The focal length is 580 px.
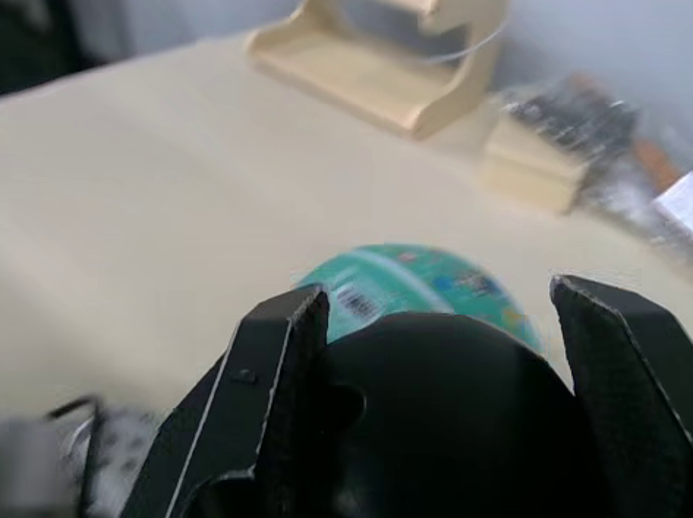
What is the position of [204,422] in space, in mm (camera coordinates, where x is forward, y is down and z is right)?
(62, 18, -15)

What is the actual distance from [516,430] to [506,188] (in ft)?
1.841

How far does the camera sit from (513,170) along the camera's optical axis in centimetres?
59.3

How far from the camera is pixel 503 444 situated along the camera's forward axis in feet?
0.232

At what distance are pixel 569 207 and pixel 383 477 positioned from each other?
22.44 inches

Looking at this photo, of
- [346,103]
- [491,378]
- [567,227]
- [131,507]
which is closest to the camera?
[131,507]

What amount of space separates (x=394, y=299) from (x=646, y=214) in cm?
39.0

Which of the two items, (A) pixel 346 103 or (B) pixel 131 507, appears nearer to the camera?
(B) pixel 131 507

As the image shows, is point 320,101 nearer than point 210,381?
No

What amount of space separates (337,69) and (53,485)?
61.7 cm

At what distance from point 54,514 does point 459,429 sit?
30.5 centimetres

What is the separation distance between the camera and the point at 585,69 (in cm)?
73.8

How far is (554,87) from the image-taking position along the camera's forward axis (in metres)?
0.662

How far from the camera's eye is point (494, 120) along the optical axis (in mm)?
723

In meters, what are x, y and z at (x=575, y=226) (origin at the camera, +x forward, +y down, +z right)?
(0.576, -0.034, 0.234)

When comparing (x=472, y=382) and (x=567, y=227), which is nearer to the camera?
(x=472, y=382)

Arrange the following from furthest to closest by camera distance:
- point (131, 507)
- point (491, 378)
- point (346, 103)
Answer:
point (346, 103)
point (491, 378)
point (131, 507)

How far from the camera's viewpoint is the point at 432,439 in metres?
0.070

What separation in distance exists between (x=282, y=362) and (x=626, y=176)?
0.597 m

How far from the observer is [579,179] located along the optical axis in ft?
1.857

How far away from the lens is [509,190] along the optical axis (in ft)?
1.984

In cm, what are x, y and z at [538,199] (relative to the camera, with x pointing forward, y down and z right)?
(59.3, -6.2, 20.1)

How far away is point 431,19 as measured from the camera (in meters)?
0.593
